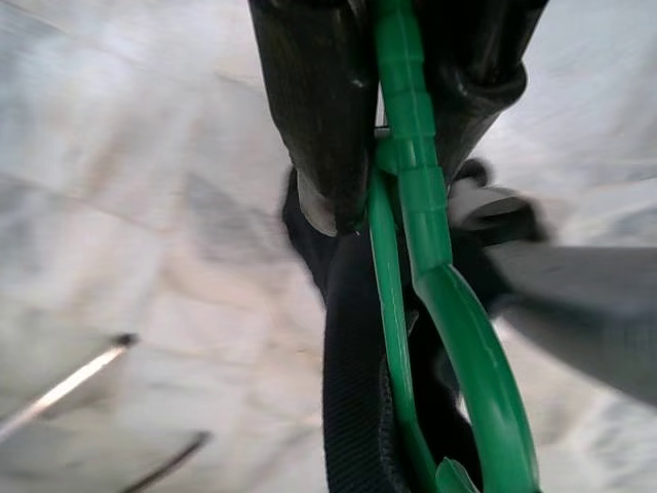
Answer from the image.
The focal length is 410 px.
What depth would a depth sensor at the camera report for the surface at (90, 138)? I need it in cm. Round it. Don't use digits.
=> Seventy-three centimetres.
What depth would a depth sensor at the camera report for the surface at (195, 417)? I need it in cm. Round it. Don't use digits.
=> Ninety-four centimetres.
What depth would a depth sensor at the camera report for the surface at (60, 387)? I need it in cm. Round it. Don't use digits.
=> Seventy-nine centimetres.
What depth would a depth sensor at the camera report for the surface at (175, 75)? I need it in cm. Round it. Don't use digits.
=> Sixty-seven centimetres.
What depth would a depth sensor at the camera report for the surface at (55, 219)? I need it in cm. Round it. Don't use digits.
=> Eighty centimetres.
